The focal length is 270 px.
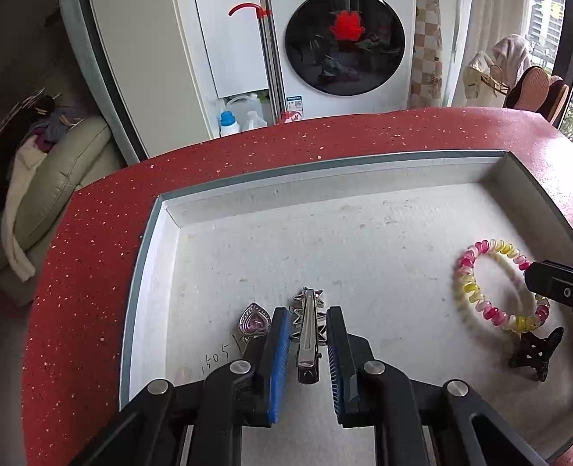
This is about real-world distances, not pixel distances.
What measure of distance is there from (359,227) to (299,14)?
3.307ft

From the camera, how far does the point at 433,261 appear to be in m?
0.15

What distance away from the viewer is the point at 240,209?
195 millimetres

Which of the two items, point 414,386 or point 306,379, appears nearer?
point 414,386

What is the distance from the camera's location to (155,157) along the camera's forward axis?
0.29 m

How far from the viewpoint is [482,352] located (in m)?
0.11

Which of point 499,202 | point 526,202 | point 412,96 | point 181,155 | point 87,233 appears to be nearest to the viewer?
point 526,202

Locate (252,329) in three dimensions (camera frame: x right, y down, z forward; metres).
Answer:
(-0.019, 0.050, 0.135)

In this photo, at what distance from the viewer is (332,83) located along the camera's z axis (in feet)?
3.31

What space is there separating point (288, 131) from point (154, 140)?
2.506ft

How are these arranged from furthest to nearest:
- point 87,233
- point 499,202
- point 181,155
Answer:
point 181,155 → point 87,233 → point 499,202

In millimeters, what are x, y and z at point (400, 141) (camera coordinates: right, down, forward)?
(113, -94, 246)

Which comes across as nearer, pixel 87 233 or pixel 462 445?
pixel 462 445

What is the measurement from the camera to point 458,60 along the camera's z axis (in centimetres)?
97.2

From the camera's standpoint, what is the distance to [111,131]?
2.577ft

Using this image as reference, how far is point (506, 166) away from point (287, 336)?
227mm

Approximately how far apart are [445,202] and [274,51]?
82.8 cm

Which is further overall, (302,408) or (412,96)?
(412,96)

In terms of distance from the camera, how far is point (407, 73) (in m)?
0.97

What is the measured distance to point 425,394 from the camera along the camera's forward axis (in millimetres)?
61

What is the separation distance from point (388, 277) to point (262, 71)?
110.7 centimetres

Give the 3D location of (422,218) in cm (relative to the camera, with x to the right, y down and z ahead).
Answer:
(9.6, -1.1, 17.5)

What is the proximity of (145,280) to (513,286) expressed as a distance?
0.23m
